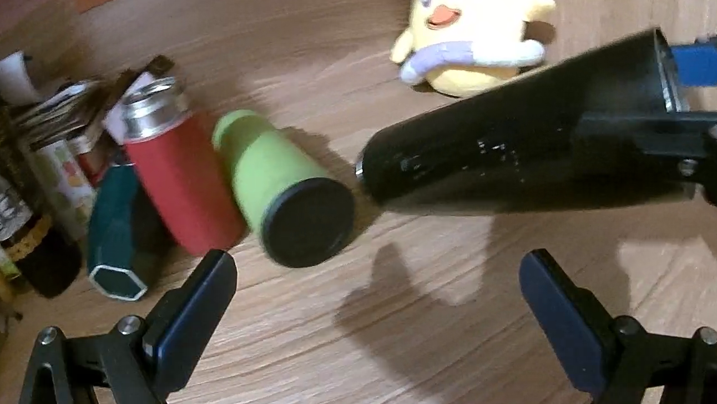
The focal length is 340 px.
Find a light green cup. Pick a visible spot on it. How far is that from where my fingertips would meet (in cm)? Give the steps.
Where the fingertips would meet: at (378, 244), depth ~ 13.1 cm
Light green cup: at (299, 211), depth ~ 19.6 cm
Forward = object depth - fingertip depth = 19.6 - 13.1 = 6.5 cm
Right of the fingertips ~ -4.7 cm
Down from the fingertips ~ -0.2 cm
Straight-line distance = sqrt(forward**2 + right**2 + down**2) = sqrt(6.5**2 + (-4.7)**2 + (-0.2)**2) = 8.0 cm
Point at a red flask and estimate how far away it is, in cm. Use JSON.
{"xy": [179, 170], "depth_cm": 19.4}
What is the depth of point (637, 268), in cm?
17.0
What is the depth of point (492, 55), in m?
0.319
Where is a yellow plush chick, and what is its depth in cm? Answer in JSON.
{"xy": [463, 43], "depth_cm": 32.8}
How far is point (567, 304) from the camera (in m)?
0.075
